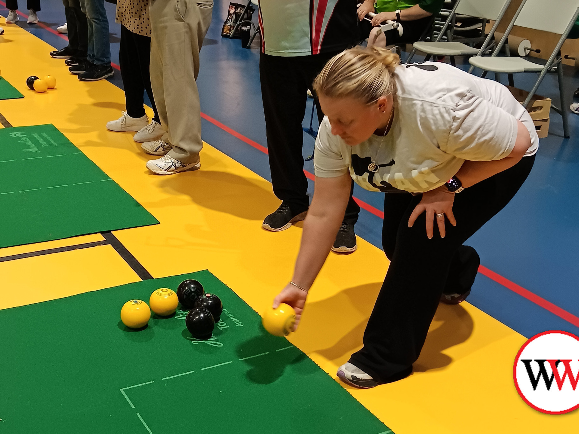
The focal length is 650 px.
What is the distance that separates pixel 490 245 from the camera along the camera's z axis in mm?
3379

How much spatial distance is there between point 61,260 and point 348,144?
1.60 metres

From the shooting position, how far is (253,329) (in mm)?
2521

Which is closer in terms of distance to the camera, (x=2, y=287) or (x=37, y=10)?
(x=2, y=287)

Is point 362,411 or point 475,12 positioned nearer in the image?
point 362,411

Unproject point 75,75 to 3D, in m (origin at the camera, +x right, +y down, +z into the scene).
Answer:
(-2.07, -1.37, 6.25)

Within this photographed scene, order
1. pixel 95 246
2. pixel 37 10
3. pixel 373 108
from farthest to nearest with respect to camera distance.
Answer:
pixel 37 10, pixel 95 246, pixel 373 108

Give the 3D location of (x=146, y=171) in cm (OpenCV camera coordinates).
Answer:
(-91, -29, 408)

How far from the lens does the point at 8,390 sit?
6.88 ft

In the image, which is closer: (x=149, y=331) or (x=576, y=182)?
(x=149, y=331)

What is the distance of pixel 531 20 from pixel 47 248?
4327mm

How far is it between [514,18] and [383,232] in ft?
12.4

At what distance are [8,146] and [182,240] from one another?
1.75m

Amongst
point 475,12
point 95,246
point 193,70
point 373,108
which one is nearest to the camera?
point 373,108

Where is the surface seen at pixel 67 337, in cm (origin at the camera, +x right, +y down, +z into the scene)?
(-82, 44, 238)

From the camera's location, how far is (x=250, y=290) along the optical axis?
2.84 m

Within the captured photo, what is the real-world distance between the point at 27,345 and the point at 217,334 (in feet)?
2.24

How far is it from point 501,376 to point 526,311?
20.6 inches

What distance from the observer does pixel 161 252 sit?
3.10 meters

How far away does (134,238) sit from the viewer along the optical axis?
10.6 ft

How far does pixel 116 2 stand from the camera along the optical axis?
454 centimetres

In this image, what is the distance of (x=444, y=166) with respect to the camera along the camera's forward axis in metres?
2.05

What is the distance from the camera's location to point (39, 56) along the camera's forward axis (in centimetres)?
686
